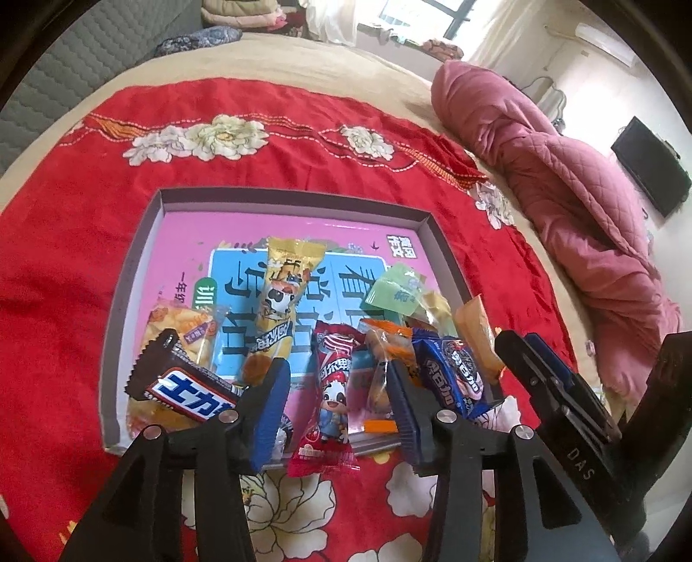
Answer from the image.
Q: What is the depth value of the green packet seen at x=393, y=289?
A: about 22.9 centimetres
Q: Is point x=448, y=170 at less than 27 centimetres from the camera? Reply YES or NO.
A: NO
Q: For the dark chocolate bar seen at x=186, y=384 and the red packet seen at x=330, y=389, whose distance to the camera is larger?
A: the red packet
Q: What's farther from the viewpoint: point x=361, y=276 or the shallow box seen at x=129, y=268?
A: point x=361, y=276
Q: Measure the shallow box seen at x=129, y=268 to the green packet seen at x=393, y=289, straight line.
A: about 22.0 centimetres
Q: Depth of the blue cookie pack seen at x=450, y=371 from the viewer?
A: about 15.3 centimetres
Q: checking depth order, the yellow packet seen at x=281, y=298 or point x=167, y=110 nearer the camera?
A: the yellow packet seen at x=281, y=298
